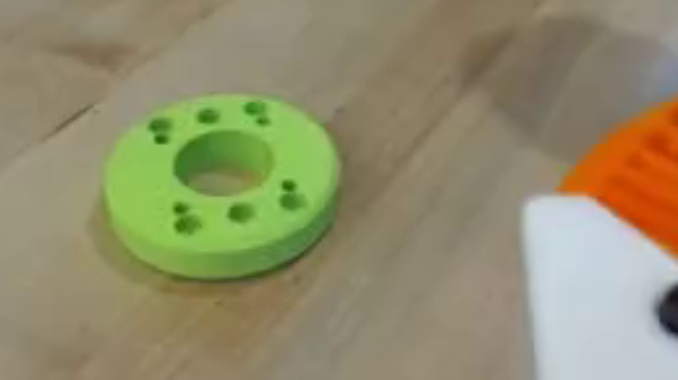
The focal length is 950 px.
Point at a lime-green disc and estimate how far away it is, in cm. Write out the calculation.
Position in the image: (221, 176)
Edge pixels: (106, 187), (336, 187)
Size in pixels = 336 - 106 = 230 px
Physical size ~ 8.5 cm
Depth = focal length * physical size / size in pixels = 950 * 8.5 / 230 = 35.1 cm
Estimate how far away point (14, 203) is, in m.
0.37
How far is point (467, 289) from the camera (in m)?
0.36
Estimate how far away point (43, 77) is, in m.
0.43
